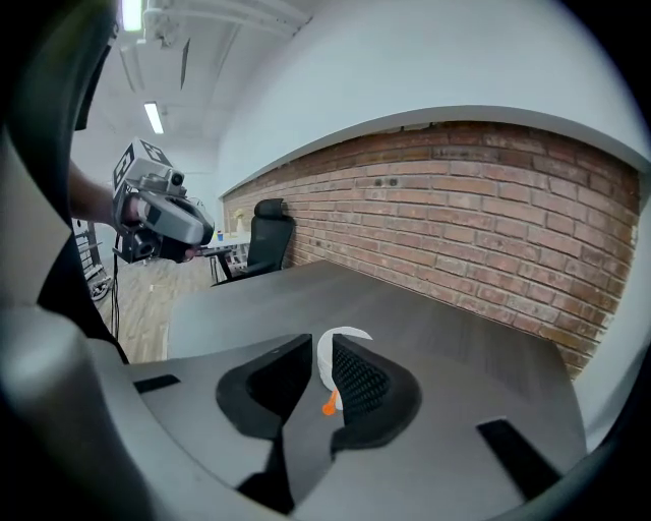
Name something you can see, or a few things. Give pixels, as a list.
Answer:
- white-looking cup (329, 353)

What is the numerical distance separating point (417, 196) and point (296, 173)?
874mm

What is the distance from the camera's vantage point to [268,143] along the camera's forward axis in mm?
1039

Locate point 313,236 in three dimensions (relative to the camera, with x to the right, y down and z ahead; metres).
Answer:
(-0.079, -0.151, 1.027)

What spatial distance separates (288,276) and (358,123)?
726 millimetres

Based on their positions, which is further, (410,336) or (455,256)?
(455,256)

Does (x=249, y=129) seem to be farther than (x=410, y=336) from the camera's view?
Yes

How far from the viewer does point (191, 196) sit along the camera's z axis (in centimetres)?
307.7

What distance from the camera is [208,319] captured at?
373mm

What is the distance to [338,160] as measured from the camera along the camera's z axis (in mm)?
760

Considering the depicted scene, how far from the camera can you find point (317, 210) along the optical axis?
0.95 meters

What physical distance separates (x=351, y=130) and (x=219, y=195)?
3.65m

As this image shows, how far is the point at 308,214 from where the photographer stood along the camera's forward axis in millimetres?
1027

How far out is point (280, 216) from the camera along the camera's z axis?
1.17 m

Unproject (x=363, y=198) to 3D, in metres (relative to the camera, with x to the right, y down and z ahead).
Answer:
(0.184, -0.289, 0.702)

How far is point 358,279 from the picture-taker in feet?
2.30

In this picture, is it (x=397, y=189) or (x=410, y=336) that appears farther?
(x=397, y=189)

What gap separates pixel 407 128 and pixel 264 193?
4.720 ft
